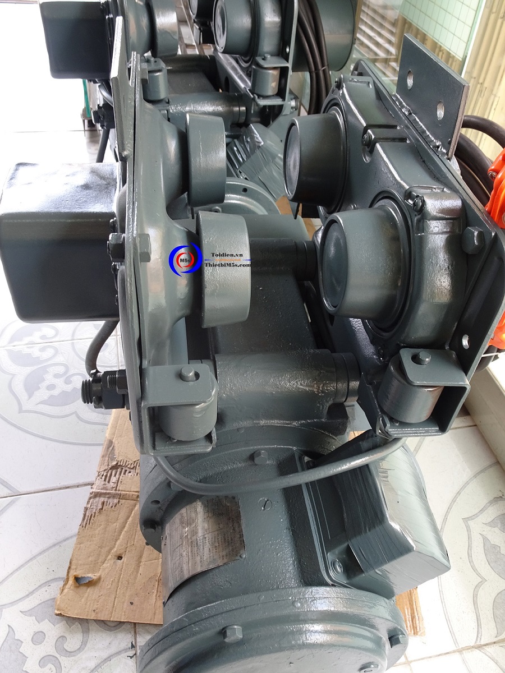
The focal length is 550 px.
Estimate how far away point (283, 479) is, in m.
0.484
